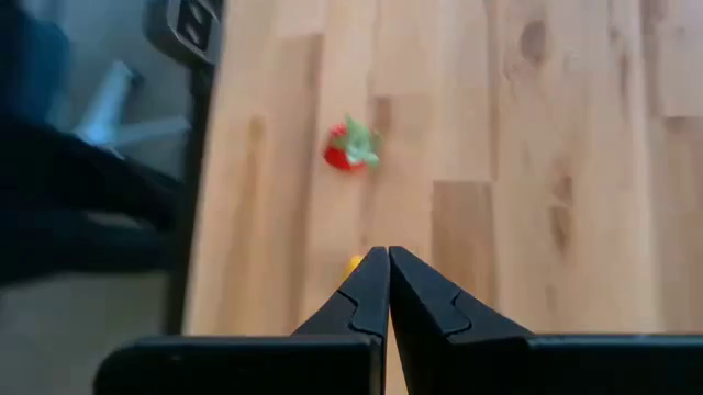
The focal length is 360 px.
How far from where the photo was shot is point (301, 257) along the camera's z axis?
0.830ft

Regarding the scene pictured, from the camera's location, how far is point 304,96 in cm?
27.4

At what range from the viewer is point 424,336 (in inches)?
2.70

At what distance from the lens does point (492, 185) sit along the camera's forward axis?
23.2 cm

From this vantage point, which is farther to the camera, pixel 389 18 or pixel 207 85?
pixel 207 85

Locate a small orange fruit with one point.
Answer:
[354, 264]

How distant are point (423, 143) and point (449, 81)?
0.05m

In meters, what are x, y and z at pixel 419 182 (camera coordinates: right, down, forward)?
(0.041, -0.010, 0.244)

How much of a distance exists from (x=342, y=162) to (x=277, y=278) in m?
0.10

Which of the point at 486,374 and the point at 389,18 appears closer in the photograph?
the point at 486,374

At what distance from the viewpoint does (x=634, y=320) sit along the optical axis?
20.1 cm

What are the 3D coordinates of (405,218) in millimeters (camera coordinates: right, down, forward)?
(32, 15, 241)

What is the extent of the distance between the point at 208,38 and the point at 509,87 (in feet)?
0.76

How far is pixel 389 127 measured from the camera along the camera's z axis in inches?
10.02

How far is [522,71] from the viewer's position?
0.24 m

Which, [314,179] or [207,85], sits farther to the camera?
[207,85]

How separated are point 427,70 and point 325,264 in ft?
0.51

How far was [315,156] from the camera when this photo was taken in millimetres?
264

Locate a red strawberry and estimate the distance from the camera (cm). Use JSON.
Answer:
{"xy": [350, 148], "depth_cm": 22.8}
